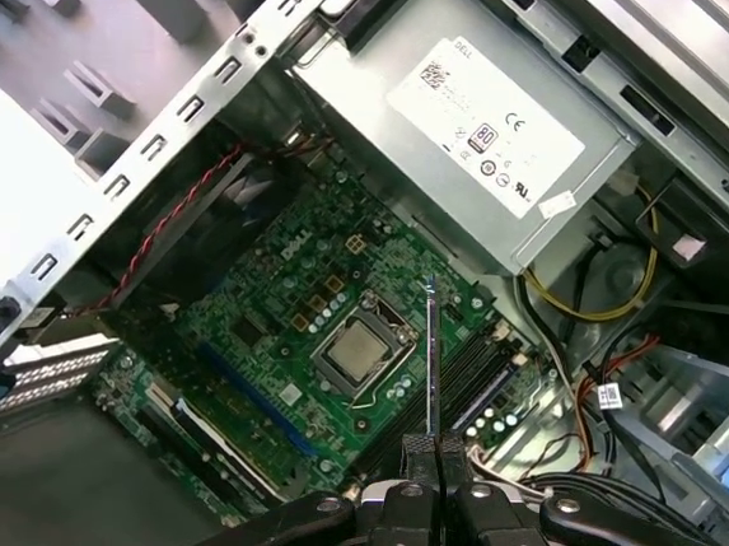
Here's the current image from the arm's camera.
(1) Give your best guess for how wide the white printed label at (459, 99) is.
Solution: Probably around 1.7 in.
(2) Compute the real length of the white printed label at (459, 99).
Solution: Approximately 3.1 in.
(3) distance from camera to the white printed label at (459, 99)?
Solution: Maybe 8.6 in.
